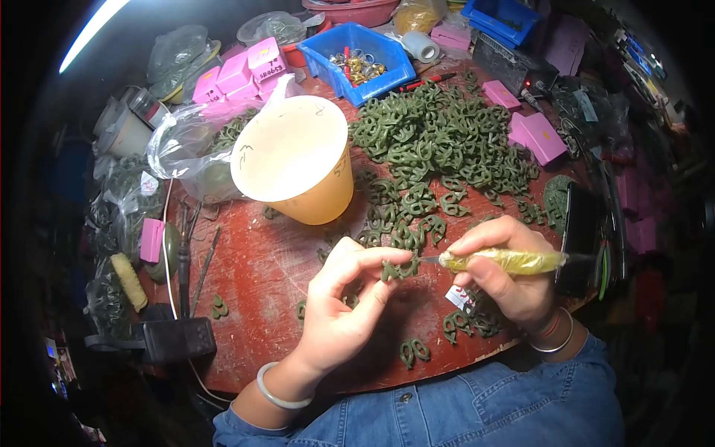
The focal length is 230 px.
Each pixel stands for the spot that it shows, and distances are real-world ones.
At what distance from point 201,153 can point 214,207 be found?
107mm

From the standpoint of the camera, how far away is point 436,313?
25.7cm

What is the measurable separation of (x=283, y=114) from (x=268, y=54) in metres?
0.118

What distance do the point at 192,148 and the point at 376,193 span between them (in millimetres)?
274

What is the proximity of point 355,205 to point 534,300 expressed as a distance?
0.746ft

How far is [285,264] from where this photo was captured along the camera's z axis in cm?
28.3

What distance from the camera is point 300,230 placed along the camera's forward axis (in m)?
0.289

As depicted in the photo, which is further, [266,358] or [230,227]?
[230,227]

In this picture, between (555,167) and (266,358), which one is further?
(555,167)

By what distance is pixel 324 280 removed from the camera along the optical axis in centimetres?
18.0

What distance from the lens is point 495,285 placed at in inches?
5.42

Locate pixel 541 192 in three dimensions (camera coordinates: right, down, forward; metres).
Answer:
(0.271, -0.065, 0.279)

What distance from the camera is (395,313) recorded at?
0.863ft

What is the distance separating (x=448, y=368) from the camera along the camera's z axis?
240mm

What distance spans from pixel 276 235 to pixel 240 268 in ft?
0.245

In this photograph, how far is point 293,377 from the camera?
0.182 metres

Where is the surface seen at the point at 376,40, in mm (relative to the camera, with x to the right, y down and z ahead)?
(14, -328, 284)

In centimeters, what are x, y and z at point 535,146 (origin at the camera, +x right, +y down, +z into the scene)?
(25.4, -13.3, 26.0)

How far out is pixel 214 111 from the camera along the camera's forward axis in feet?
0.816

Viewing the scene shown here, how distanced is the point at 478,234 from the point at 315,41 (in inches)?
16.27
